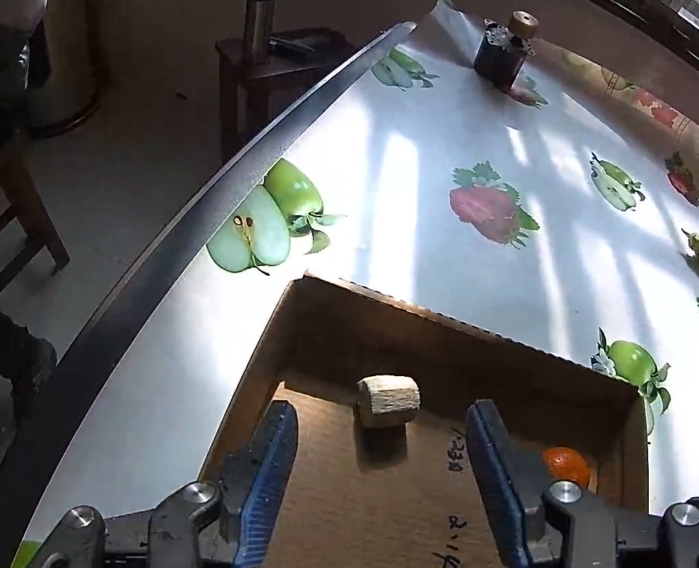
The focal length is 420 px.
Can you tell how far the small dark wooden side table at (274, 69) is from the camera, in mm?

About 923 mm

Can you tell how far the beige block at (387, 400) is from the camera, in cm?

About 18.3 cm

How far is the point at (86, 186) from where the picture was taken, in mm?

About 1244 mm

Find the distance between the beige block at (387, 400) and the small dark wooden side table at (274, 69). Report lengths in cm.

About 95.8 cm

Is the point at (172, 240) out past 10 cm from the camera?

Yes

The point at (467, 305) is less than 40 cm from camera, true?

Yes

